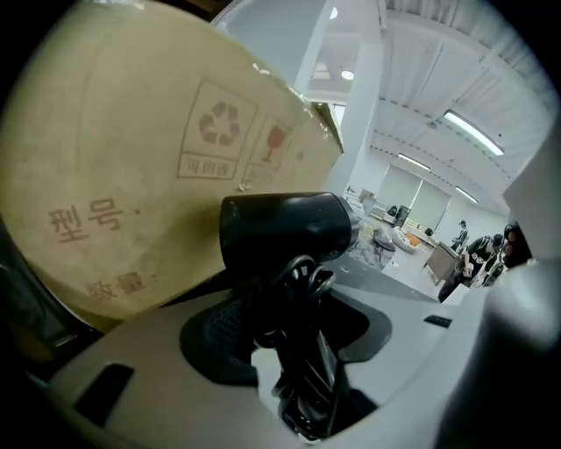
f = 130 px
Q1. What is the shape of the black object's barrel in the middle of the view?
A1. Cylindrical

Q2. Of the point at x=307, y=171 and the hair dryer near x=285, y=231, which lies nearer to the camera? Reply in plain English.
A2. Weighing the point at x=307, y=171 against the hair dryer near x=285, y=231 for camera distance, the nearer is the hair dryer near x=285, y=231.

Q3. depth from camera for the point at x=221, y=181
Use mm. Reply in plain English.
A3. From where the picture was taken, the point at x=221, y=181 is about 120 millimeters away.

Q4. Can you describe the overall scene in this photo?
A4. A wide-angle, close-up view shows a black object with a rounded barrel and a bundled cord, next to a brown cardboard box printed with Chinese characters and packaging symbols. Behind it is a bright white room with ceiling lights, cluttered tables and some people on the right.

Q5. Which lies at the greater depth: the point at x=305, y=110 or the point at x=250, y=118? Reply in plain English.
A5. Of the point at x=305, y=110 and the point at x=250, y=118, the one sitting further away is the point at x=305, y=110.

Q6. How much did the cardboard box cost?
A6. The photo doesn't show what the cardboard box cost, so I can't tell.

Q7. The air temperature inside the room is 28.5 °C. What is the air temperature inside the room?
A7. 28.5 °C

